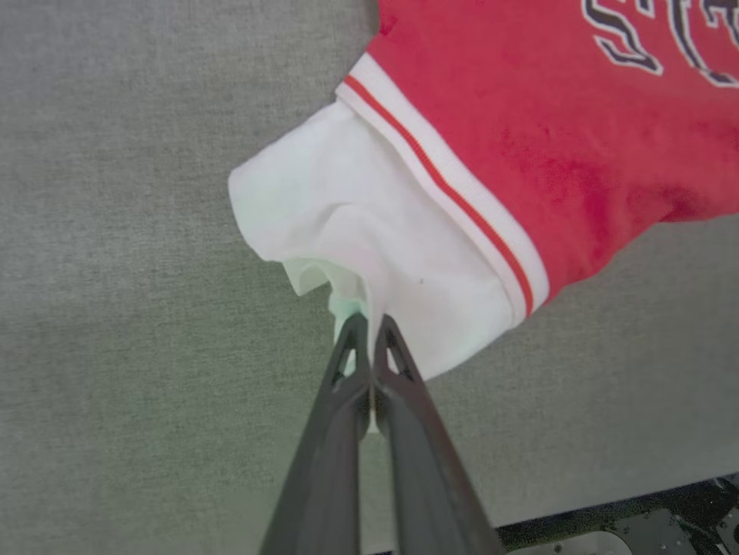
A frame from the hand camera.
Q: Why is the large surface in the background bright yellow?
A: The surface is grey, not bright yellow.
Q: Which one is closer to the lens, the white sleeve at (x=335, y=200) or point (x=653, y=291), in this image? Return JSON.
A: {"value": "white sleeve at (x=335, y=200)"}
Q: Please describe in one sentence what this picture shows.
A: A dark two-fingered gripper is pinching the white fabric end of a red garment with striped trim and dark lettering, which lies on a grey surface.
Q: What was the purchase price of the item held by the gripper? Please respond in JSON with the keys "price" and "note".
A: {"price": null, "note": "The purchase price cannot be determined from the photo."}
